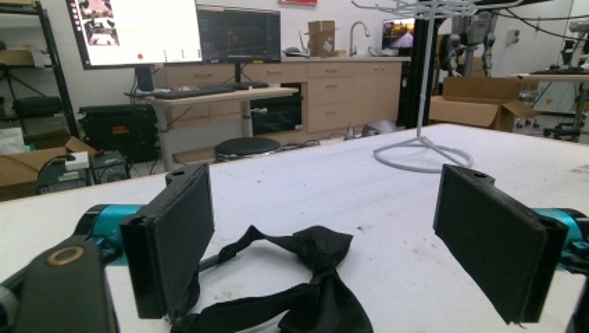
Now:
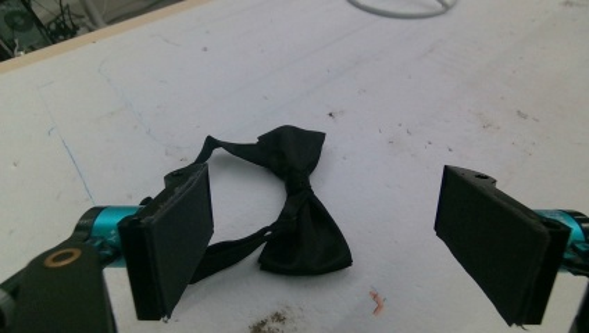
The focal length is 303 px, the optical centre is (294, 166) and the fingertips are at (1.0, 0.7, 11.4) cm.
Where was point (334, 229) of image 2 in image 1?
[356, 306]
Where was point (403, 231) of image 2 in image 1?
[431, 322]
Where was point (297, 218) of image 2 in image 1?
[320, 289]
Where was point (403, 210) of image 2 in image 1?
[430, 305]
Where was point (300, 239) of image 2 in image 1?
[321, 310]
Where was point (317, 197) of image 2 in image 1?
[340, 278]
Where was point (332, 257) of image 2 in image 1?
[353, 330]
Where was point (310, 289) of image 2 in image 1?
out of view
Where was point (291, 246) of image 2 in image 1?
[312, 316]
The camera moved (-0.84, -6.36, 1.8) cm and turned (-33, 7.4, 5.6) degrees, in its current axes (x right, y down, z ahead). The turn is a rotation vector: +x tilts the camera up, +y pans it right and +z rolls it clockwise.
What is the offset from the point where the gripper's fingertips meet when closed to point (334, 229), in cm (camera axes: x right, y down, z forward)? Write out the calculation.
Match in image 1: (356, 306)
Lens distortion: small
With the camera's turn undone = (356, 306) rotated by (33, -7.4, -5.6) degrees = (316, 117)
Parallax in y = 117 − 229 = -112 px
Pixels from centre = 117 − 166 = -49 px
Depth = (focal length × move down − pixels from centre × move ahead) ÷ parallax = (303 × (-6.36) − (-49) × 1.8) ÷ (-112) = (-1927.08 − (-88.2)) ÷ (-112) = -1838.88 ÷ (-112) = 16.4 cm
Right of the camera = (x − centre x) × depth ÷ focal length = (334 − 294) × 16.4 ÷ 303 = 2.2 cm
Down from the camera = (y − centre y) × depth ÷ focal length = (229 − 166) × 16.4 ÷ 303 = 3.4 cm
From the fingertips = (right, down, depth) − fingertips = (2.2, 3.4, 16.4) − (1.0, 0.7, 11.4) = (1.2, 2.7, 5.0) cm
Would closing now pinch that exact spot? no
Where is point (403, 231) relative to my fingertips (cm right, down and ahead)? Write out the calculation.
Match in image 1: (431, 322)
Lens distortion: small
With the camera's turn undone = (431, 322) rotated by (33, -7.4, -5.6) degrees = (380, 123)
Parallax in y = 123 − 231 = -108 px
Pixels from centre = 123 − 166 = -43 px
Depth = (focal length × move down − pixels from centre × move ahead) ÷ parallax = (303 × (-6.36) − (-43) × 1.8) ÷ (-108) = (-1927.08 − (-77.4)) ÷ (-108) = -1849.68 ÷ (-108) = 17.1 cm
Right of the camera = (x − centre x) × depth ÷ focal length = (403 − 294) × 17.1 ÷ 303 = 6.2 cm
Down from the camera = (y − centre y) × depth ÷ focal length = (231 − 166) × 17.1 ÷ 303 = 3.7 cm
From the fingertips = (right, down, depth) − fingertips = (6.2, 3.7, 17.1) − (1.0, 0.7, 11.4) = (5.2, 3.0, 5.7) cm
Would closing now pinch that exact spot? no
